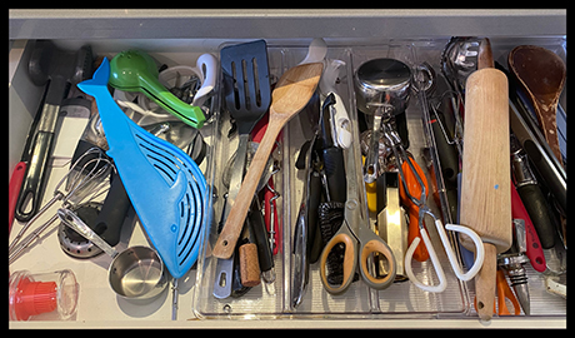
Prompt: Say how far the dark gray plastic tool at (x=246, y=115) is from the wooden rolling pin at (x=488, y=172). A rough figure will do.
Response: 325 mm

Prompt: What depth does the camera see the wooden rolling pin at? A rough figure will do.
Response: 592 mm

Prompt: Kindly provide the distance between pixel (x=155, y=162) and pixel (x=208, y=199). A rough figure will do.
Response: 92 mm

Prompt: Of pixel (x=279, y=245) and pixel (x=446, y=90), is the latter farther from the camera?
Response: yes

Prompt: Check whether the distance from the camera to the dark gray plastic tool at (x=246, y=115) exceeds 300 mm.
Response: yes

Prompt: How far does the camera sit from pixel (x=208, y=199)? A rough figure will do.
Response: 661 mm

